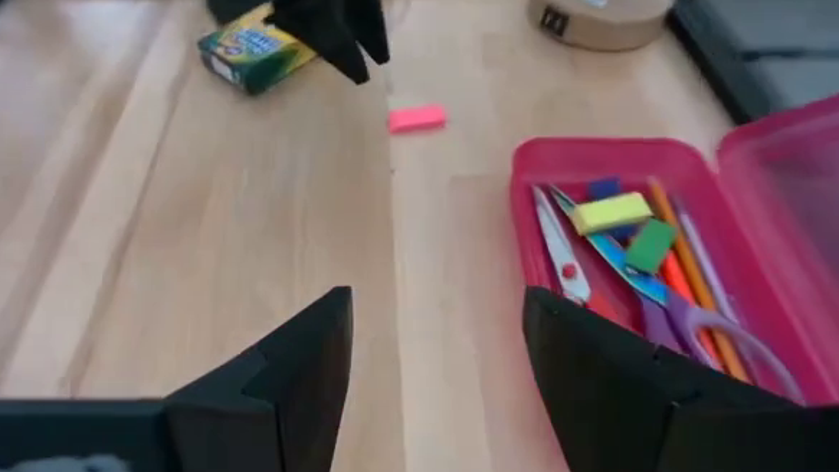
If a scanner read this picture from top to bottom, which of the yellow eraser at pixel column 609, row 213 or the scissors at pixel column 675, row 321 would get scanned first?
the yellow eraser

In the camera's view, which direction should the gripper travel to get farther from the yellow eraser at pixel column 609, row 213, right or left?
left

